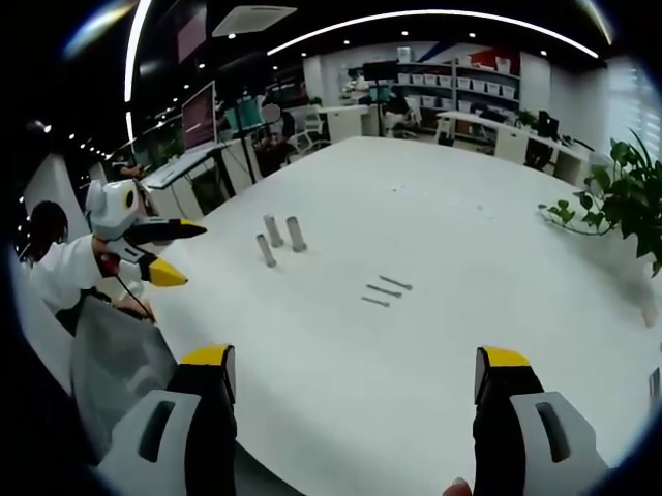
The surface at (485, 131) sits 313.0 cm from the camera.
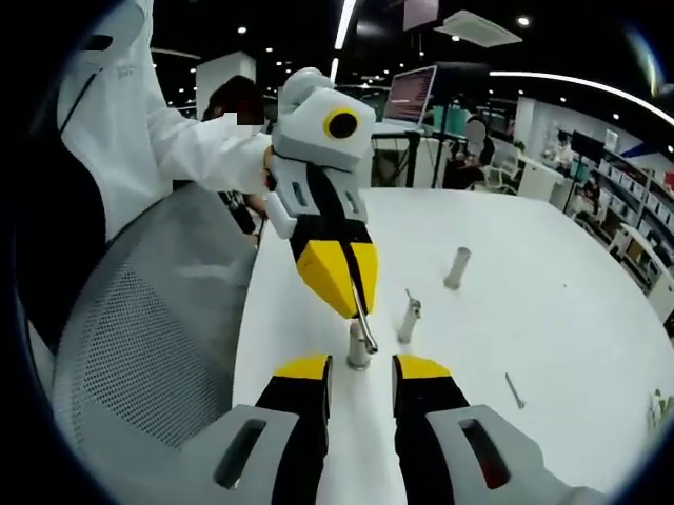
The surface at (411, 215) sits 49.8 cm from the camera.
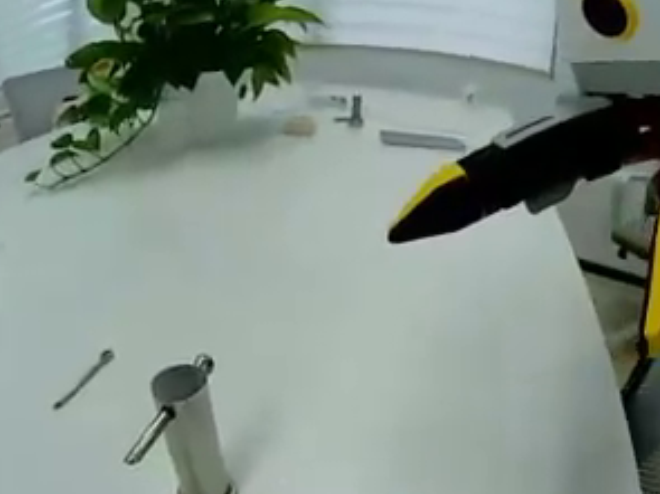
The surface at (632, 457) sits 19.5 cm from the camera.
